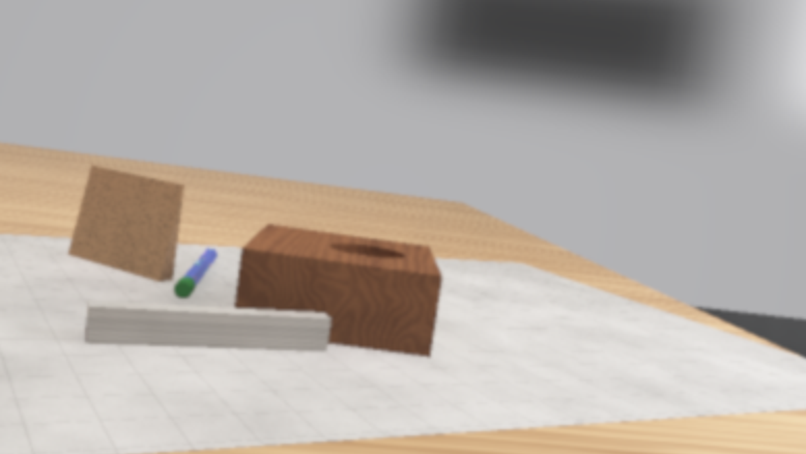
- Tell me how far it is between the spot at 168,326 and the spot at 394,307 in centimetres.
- about 10 cm
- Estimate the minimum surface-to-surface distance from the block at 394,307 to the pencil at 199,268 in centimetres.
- about 3 cm
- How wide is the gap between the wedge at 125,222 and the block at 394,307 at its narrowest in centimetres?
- about 5 cm
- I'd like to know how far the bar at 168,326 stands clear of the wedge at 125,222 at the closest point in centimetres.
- about 12 cm
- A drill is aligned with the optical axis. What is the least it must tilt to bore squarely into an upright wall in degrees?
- about 7°
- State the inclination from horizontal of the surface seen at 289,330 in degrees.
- about 90°
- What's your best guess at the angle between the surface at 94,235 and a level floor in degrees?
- about 79°
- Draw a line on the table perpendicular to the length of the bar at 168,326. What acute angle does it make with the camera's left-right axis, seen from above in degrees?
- about 67°
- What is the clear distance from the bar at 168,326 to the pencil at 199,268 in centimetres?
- about 8 cm
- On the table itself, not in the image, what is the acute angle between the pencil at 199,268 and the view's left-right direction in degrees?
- about 84°
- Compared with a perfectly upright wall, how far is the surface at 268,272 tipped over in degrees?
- about 0°
